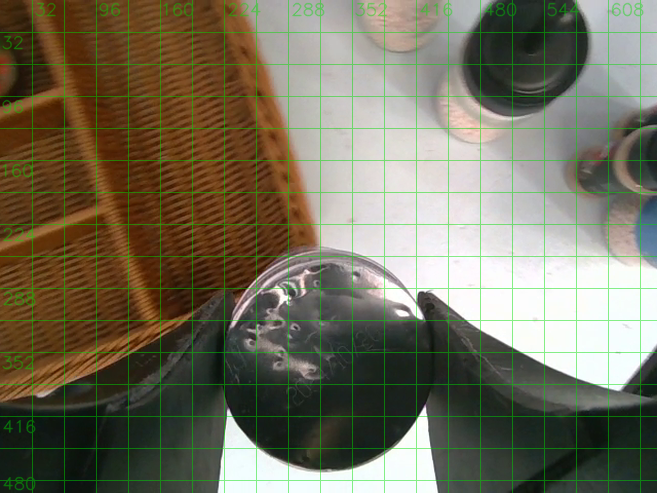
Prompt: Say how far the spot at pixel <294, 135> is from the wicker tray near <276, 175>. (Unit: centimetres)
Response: That's roughly 7.3 cm.

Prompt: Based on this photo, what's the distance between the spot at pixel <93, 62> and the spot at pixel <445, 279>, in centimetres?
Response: Straight line: 32.3 cm.

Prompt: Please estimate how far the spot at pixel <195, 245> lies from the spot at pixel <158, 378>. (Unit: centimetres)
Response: Around 28.2 cm.

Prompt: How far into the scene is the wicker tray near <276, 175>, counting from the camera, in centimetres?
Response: Approximately 28.7 cm.

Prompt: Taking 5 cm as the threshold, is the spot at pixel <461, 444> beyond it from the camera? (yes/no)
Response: Yes

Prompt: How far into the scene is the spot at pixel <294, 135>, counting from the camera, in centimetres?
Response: Estimated at 34.7 cm.

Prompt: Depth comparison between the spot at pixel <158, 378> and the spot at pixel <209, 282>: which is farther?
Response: I think the spot at pixel <209, 282>.

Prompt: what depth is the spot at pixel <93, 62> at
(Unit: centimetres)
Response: 34.5 cm from the camera.

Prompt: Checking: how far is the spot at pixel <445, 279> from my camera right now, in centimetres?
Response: 34.4 cm, roughly.

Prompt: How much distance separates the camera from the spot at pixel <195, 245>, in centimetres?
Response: It's roughly 34.8 cm from the lens.

